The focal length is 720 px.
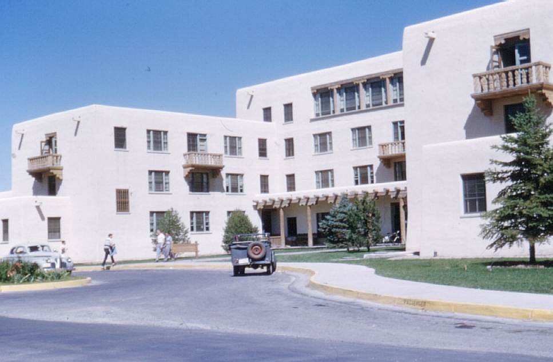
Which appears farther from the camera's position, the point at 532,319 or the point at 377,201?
the point at 377,201

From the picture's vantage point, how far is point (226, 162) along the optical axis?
53719 millimetres

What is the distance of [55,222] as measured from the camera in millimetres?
47406

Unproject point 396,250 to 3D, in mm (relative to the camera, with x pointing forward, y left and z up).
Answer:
(36875, -6152, -3574)

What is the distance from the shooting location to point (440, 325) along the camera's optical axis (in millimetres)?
11273

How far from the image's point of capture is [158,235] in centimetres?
4088

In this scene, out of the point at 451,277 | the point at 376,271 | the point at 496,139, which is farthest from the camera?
the point at 496,139

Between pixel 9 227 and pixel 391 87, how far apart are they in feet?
89.1

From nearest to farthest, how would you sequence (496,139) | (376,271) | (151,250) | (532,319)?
(532,319) < (376,271) < (496,139) < (151,250)

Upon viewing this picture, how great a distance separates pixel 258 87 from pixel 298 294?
141ft

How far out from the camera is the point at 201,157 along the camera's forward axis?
51188 mm

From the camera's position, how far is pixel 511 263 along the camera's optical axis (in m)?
21.6

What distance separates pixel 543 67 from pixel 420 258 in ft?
28.2

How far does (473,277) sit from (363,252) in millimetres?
18516

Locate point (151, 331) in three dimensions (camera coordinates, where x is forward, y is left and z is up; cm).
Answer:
(1123, 195, -236)

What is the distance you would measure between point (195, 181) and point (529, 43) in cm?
2915

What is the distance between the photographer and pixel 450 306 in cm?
1275

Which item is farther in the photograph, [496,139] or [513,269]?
[496,139]

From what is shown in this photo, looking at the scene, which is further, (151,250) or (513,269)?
(151,250)

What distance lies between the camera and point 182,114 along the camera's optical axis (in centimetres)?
5109

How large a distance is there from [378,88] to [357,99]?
1997mm

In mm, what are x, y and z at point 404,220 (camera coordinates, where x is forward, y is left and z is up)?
(46719, -8314, -2561)

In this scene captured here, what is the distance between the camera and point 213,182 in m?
53.0
